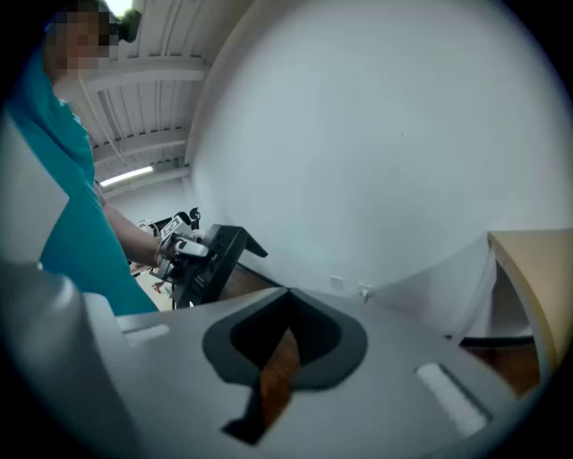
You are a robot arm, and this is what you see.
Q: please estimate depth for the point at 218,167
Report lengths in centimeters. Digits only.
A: 152.0
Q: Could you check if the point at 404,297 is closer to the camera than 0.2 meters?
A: no
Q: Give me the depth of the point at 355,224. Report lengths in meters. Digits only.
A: 0.613
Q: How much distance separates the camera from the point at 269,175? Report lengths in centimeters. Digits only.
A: 93.1
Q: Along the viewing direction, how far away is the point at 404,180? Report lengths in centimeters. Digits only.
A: 40.5
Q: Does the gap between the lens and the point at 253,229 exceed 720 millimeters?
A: yes
